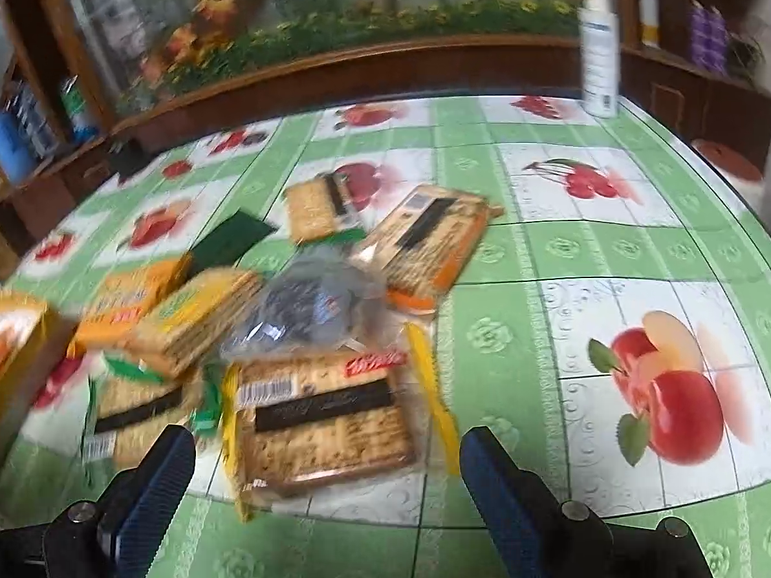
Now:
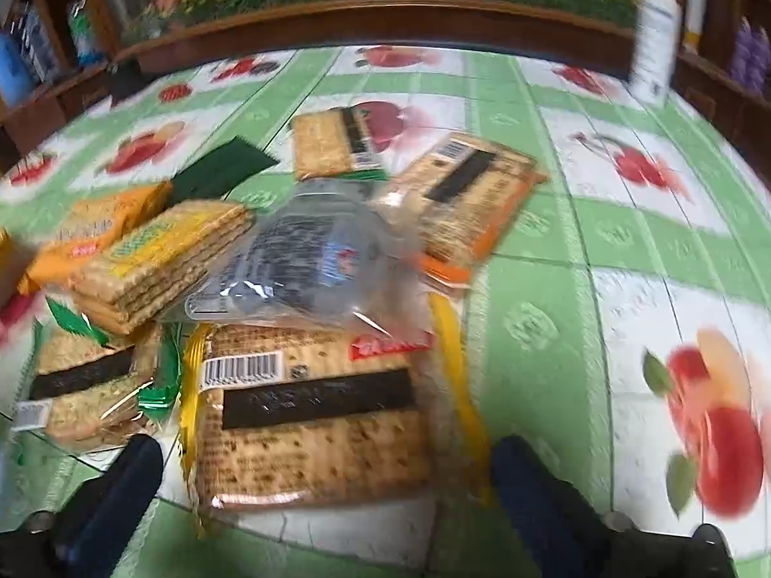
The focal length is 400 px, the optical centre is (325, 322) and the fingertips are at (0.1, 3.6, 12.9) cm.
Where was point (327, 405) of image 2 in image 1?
[330, 409]
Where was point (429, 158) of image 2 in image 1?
[398, 212]
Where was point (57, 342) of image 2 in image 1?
[112, 391]
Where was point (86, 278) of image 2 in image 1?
[136, 338]
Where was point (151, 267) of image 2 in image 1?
[189, 324]
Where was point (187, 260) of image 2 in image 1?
[216, 317]
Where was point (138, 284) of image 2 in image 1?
[181, 338]
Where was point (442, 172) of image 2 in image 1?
[408, 222]
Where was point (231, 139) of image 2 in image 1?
[235, 212]
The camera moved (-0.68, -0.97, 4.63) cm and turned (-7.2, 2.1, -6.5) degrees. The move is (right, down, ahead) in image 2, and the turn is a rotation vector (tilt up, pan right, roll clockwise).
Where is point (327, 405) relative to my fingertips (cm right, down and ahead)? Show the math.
Same point in image 1: (330, 409)
Lens distortion: small
Without the rotation = (330, 409) rotated by (7.2, -2.1, 6.5) degrees = (309, 357)
Parallax in y = 357 - 405 = -48 px
Pixels from centre = 357 - 322 = 35 px
Depth = (focal length * move down - pixels from centre * move ahead) / parallax = (400 * (-0.97) - 35 * 4.63) / (-48) = (-388 - 162.05) / (-48) = -550.05 / (-48) = 11.5 cm
Right of the camera = (x - centre x) * depth / focal length = (327 - 325) * 11.5 / 400 = 0.1 cm
Down from the camera = (y - centre y) * depth / focal length = (405 - 322) * 11.5 / 400 = 2.4 cm
From the fingertips = (right, down, depth) - fingertips = (0.1, 2.4, 11.5) - (0.1, 3.6, 12.9) = (0.0, -1.2, -1.4) cm
Would closing now pinch that exact spot? maybe
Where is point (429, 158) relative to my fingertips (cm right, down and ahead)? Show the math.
Same point in image 1: (398, 212)
Lens distortion: too large to triangulate
Depth by eye ≈ 18.8 cm
Right of the camera ≈ 5.4 cm
Down from the camera ≈ -8.4 cm
From the fingertips = (right, down, depth) - fingertips = (5.4, -8.4, 18.8) - (0.1, 3.6, 12.9) = (5.3, -12.0, 5.9) cm
Would closing now pinch that exact spot? no
